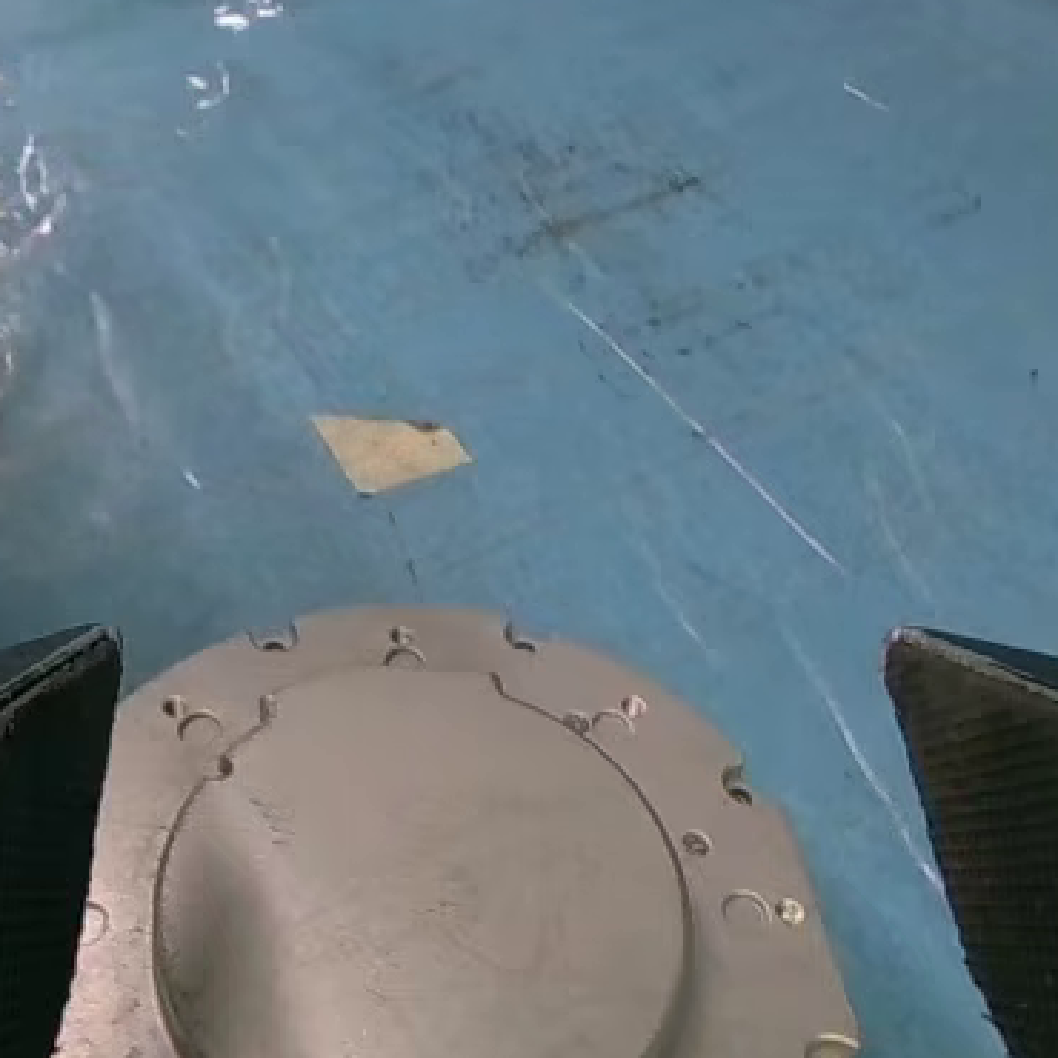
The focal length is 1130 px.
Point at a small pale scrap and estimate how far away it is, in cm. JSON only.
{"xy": [393, 453], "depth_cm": 24.0}
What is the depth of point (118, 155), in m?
0.33
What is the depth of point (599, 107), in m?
0.33
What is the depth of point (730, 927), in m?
0.12
